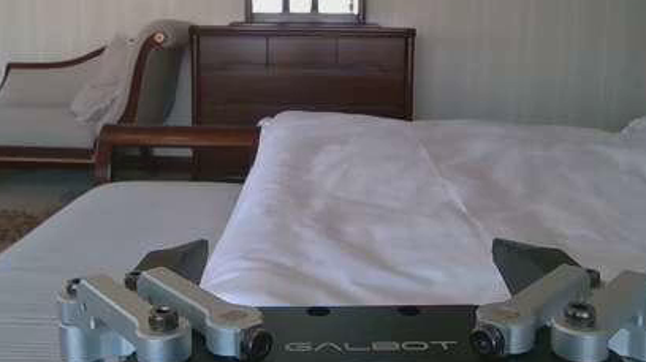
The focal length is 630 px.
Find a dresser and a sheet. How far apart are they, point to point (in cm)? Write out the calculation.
Dresser: pixel (254, 70), depth ≈ 323.7 cm
Sheet: pixel (363, 211), depth ≈ 85.4 cm
Offset across the image ≈ 52.6 cm
Depth offset = 323.7 − 85.4 = 238.3 cm
Distance = √(offset across the image² + depth offset²) = √(52.6² + 238.3²) = 244.0 cm
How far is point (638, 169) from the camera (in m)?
1.12
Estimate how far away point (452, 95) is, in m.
3.72
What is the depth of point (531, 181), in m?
1.02
